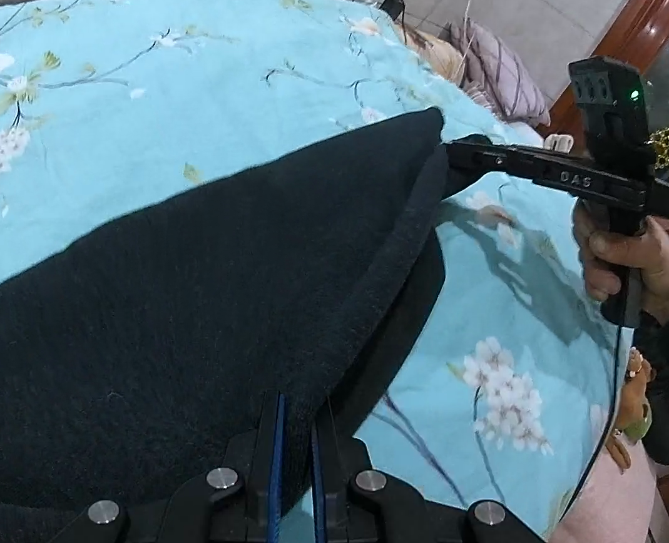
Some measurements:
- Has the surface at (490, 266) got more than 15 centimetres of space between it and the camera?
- Yes
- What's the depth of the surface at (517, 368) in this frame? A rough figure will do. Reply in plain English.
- That's 22 centimetres.
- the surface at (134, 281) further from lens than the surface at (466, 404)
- No
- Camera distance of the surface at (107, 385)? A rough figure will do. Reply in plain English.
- 12 centimetres, roughly.
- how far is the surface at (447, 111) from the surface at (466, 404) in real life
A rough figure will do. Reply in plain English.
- It comes to 38 centimetres.
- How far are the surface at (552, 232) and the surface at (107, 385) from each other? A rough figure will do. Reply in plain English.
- About 41 centimetres, straight-line.
